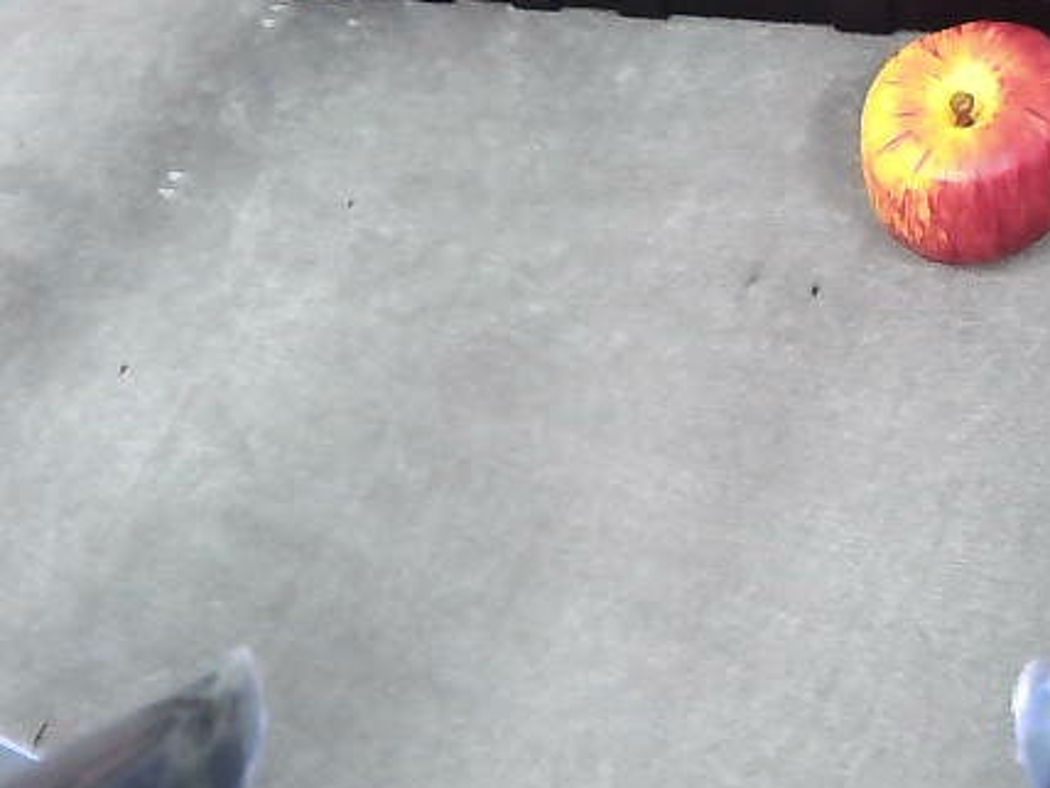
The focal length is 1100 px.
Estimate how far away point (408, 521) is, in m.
0.406
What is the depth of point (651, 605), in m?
0.366
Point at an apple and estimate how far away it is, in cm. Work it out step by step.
Location: (975, 114)
Edges: (975, 23), (975, 261)
Span in the image = 261 − 23 = 238 px
Physical span ≈ 7.3 cm
Distance = focal length × physical span / span in the image = 1100 × 7.3 / 238 = 33.7 cm
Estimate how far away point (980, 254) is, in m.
0.368
